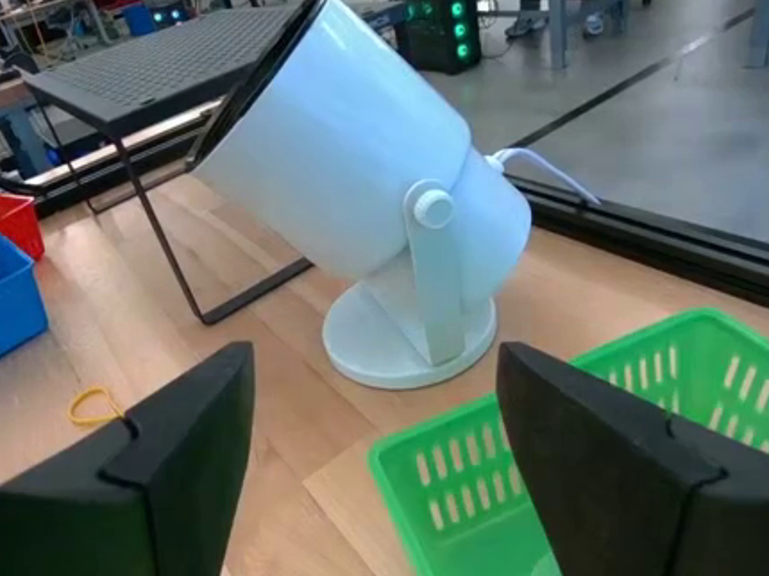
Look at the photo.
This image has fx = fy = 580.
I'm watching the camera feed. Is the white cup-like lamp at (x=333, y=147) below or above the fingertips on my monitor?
Above.
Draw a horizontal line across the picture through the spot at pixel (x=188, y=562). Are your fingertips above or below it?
Above.
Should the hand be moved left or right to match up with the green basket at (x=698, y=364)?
right
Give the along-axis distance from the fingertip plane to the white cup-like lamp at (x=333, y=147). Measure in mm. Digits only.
142
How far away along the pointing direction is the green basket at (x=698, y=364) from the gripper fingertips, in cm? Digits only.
11.1
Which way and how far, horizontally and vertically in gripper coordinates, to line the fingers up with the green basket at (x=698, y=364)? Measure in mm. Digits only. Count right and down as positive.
(139, 63)
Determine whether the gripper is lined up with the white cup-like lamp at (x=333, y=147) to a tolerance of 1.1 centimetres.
No.
